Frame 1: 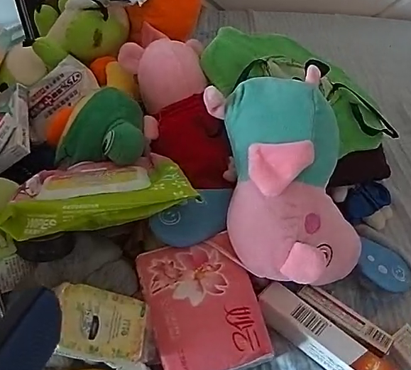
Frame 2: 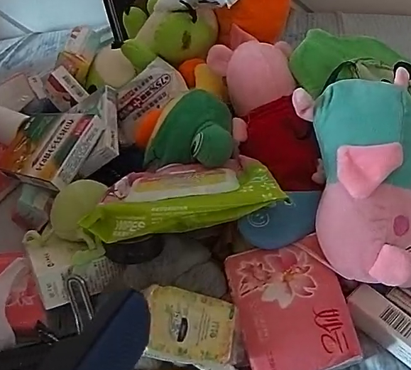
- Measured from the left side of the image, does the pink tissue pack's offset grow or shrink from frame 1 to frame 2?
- Grow.
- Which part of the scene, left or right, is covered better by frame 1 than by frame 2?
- Right.
